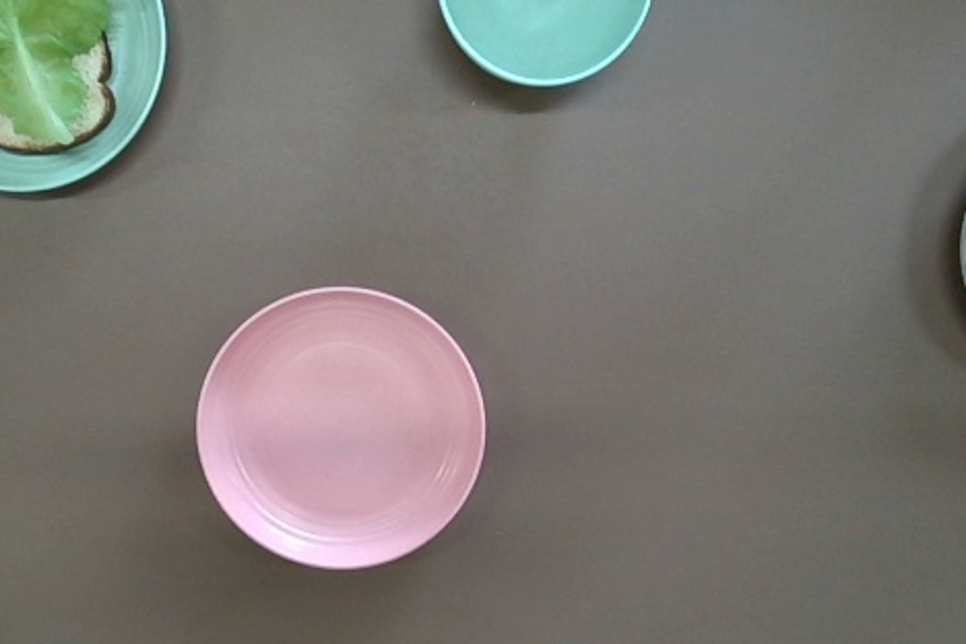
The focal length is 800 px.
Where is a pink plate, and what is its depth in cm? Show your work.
Location: (341, 417)
Edges: (197, 428), (484, 428)
Apparent span = 484 - 197 = 287 px
Physical span ≈ 19.7 cm
Distance = focal length * physical span / apparent span = 800 * 19.7 / 287 = 54.9 cm
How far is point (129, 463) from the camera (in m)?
0.576
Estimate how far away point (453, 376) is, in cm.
55.2
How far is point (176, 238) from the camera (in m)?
0.556
